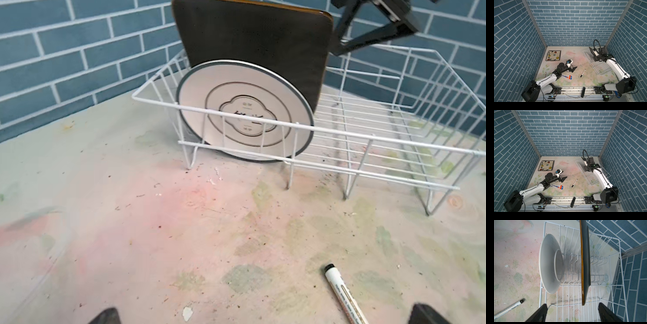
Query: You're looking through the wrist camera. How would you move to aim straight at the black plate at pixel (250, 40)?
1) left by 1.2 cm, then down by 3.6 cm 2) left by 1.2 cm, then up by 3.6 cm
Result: 2
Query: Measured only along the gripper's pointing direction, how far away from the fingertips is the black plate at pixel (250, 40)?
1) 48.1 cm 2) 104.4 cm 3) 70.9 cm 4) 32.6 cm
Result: 4
